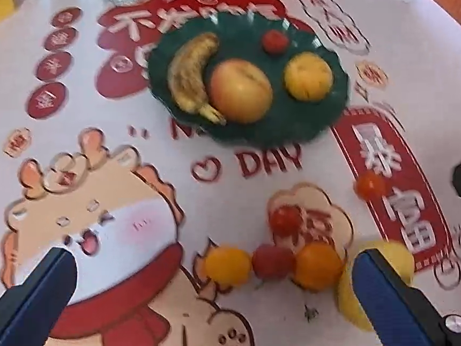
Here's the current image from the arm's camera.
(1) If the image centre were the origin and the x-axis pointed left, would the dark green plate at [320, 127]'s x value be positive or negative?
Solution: negative
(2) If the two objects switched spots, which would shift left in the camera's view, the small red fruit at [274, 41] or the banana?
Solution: the small red fruit
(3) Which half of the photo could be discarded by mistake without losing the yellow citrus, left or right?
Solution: left
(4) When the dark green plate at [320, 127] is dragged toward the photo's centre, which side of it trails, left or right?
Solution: right
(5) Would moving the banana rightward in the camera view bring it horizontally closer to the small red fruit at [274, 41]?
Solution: yes
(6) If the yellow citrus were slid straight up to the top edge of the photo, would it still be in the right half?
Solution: yes
